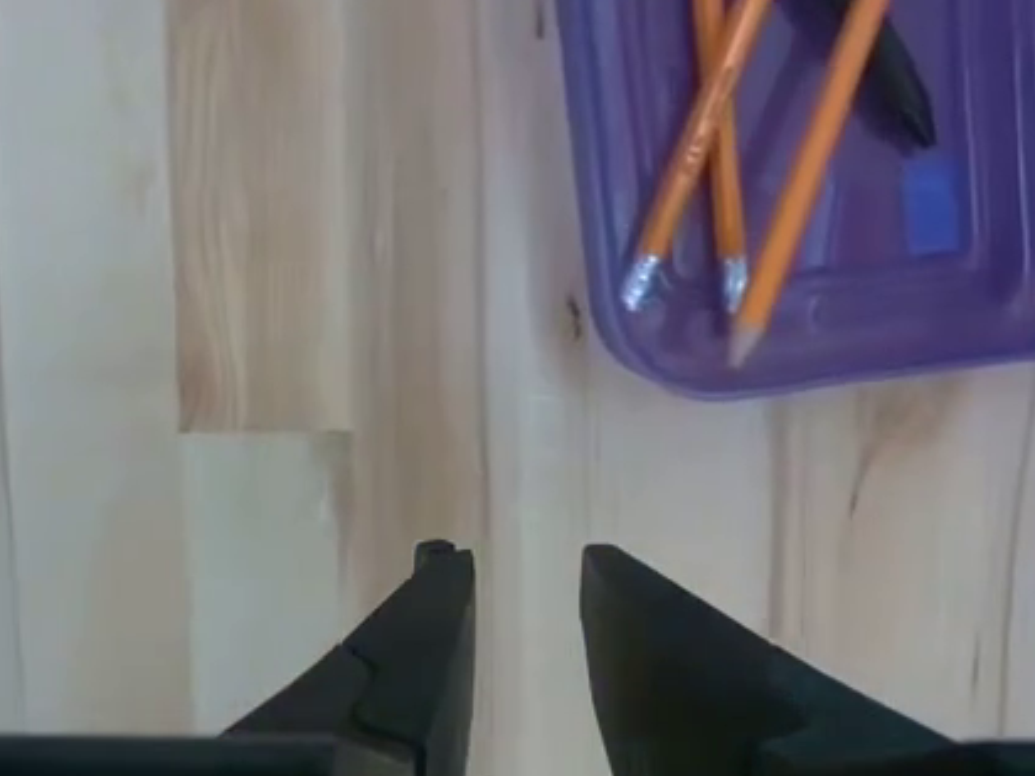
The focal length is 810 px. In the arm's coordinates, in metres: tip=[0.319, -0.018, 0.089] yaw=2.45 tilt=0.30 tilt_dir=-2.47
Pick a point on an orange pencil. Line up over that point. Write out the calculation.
Orange pencil: pixel (693, 146)
Where the gripper would land: (470, 481)
Offset right in the picture ≈ 0.054 m
Offset up in the picture ≈ 0.084 m
Picture right, in the arm's axes = (cos(yaw), sin(yaw)) = (cos(2.45), sin(2.45)) = (-0.770, 0.638)
Picture up, in the arm's axes = (-sin(yaw), cos(yaw)) = (-0.638, -0.770)
Move = offset right × picture right + offset up × picture up = 0.054 × (-0.770, 0.638) + 0.084 × (-0.638, -0.770) = (-0.095, -0.030) m
Goal = tip + move = (0.319, -0.018) + (-0.095, -0.030) = (0.224, -0.048) m
Distance to move = √((-0.095)² + (-0.030)²) = 0.100 m
Lined up before the move (within 0.02 m)? 0.100 ≥ 0.02, so no
